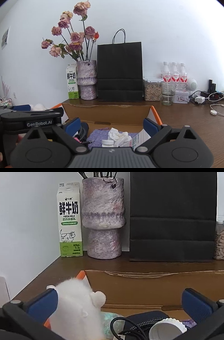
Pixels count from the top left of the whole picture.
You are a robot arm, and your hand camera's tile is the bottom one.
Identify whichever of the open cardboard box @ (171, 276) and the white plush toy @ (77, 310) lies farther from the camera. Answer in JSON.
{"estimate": "open cardboard box"}

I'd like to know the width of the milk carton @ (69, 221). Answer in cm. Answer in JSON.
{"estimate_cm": 7.3}

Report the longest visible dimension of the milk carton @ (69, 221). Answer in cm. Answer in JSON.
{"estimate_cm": 23.3}

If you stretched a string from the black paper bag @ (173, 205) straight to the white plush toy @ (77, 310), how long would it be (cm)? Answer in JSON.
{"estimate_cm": 44.7}

